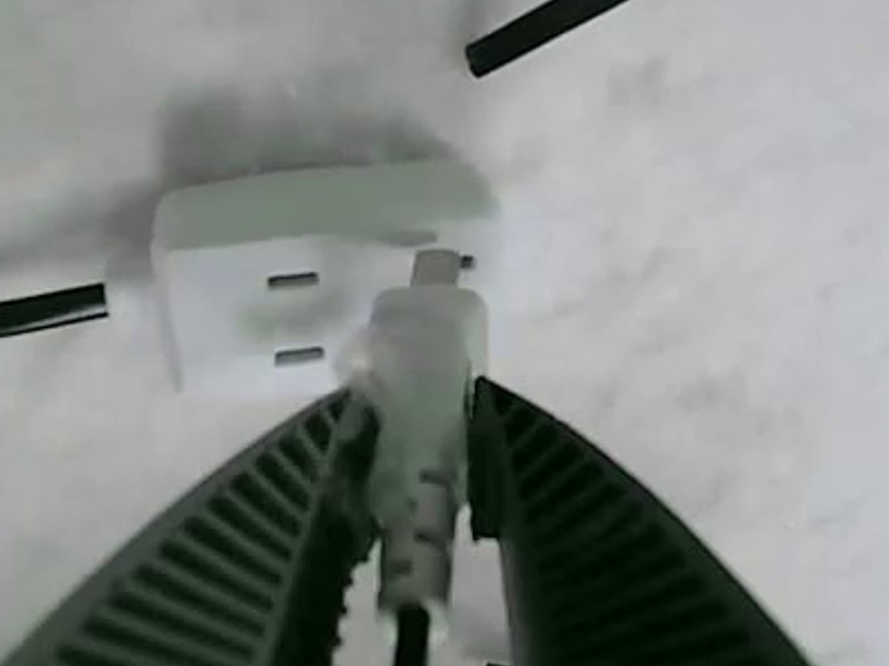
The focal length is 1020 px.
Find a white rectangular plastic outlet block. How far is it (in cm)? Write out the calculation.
Pixel: (277, 259)
Edges: (160, 295), (492, 269)
Size in pixels = sqrt((492 - 160)^2 + (295 - 269)^2) = 333 px
Actual size: about 4.9 cm
Distance = focal length * actual size / size in pixels = 1020 * 4.9 / 333 = 15.0 cm
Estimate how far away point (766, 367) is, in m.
0.186
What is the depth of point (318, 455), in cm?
10.8
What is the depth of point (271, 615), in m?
0.088
